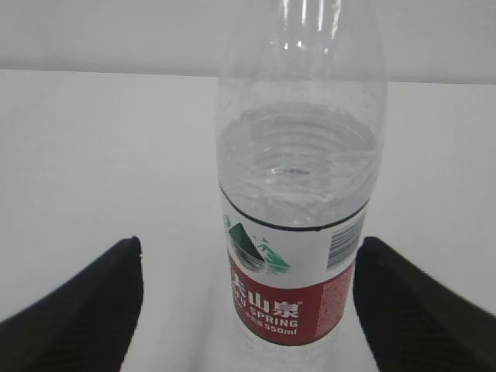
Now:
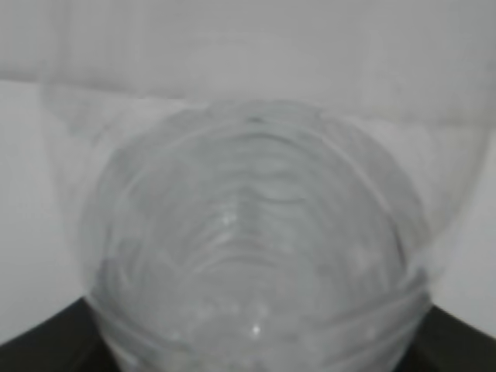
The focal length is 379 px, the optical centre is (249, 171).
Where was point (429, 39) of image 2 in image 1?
out of view
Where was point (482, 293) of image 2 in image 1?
[451, 201]
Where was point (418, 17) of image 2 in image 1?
out of view
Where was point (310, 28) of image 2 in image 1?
out of view
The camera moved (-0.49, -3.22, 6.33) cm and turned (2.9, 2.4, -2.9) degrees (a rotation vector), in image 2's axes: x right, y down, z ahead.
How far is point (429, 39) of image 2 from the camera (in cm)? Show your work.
Match in image 1: out of view, so can't triangulate
Estimated depth: about 36.9 cm
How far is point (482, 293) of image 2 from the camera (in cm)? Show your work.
Match in image 1: (451, 201)
Lens distortion: small
Corrected for the turn = (451, 201) rotated by (-2.9, -2.4, 2.9) degrees = (430, 229)
Disparity in y = 229 - 293 = -64 px
Pixels from centre = 229 - 171 = 58 px
Depth = (focal length * move down - pixels from centre * move ahead) / disparity = (379 * (-3.22) - 58 * 6.33) / (-64) = (-1220.38 - 367.14) / (-64) = -1587.52 / (-64) = 24.8 cm
